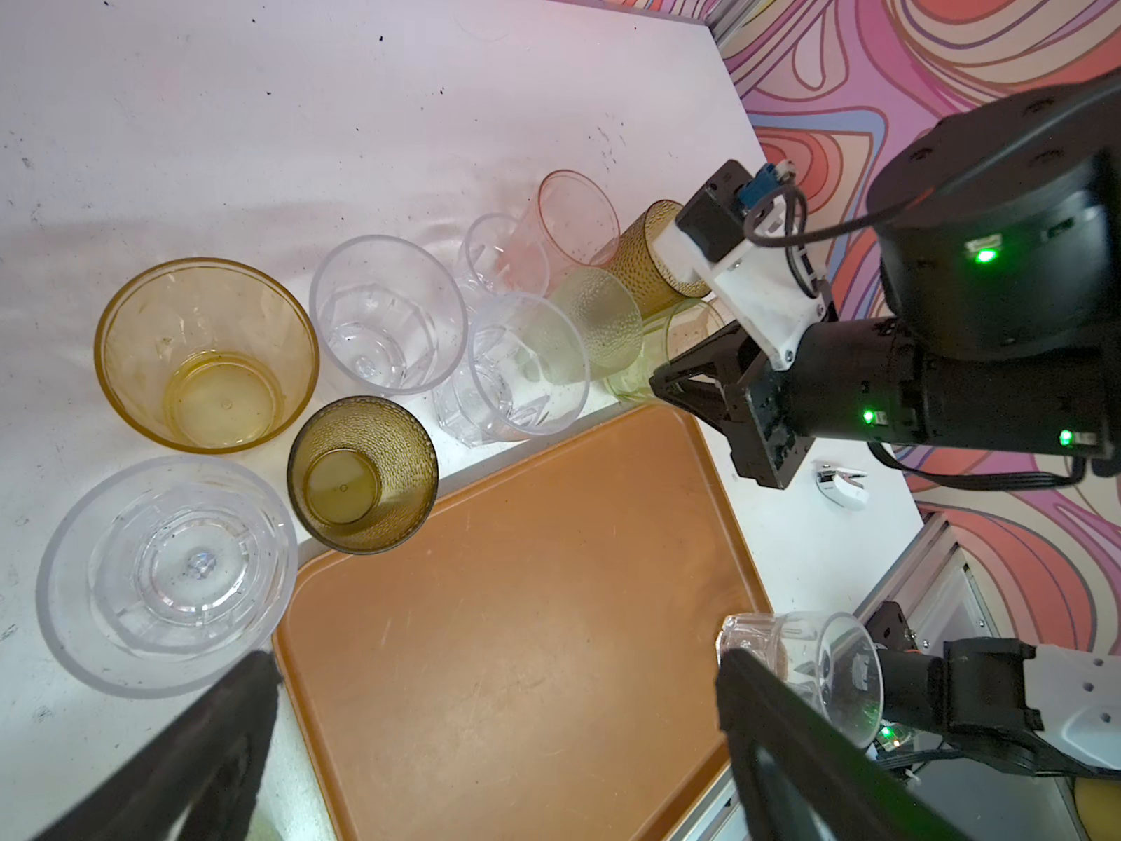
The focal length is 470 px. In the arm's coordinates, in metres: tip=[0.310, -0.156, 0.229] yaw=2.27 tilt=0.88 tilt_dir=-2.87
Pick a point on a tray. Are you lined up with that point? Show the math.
Tray: at (500, 664)
Where the gripper would land if it went straight down: (328, 613)
Error right in the image ~ 0.114 m
Error up in the image ~ -0.035 m
Image right, in the arm's axes = (cos(yaw), sin(yaw)) = (cos(2.27), sin(2.27)) = (-0.644, 0.765)
Image up, in the arm's axes = (-sin(yaw), cos(yaw)) = (-0.765, -0.644)
Move = error right * image right + error up * image up = 0.114 * (-0.644, 0.765) + (-0.035) * (-0.765, -0.644) = (-0.047, 0.110) m
Target = tip + move = (0.310, -0.156) + (-0.047, 0.110) = (0.263, -0.046) m
Length of the move = sqrt((-0.047)**2 + 0.110**2) = 0.120 m
Lined up (within 0.02 m)? 0.120 >= 0.02, so no
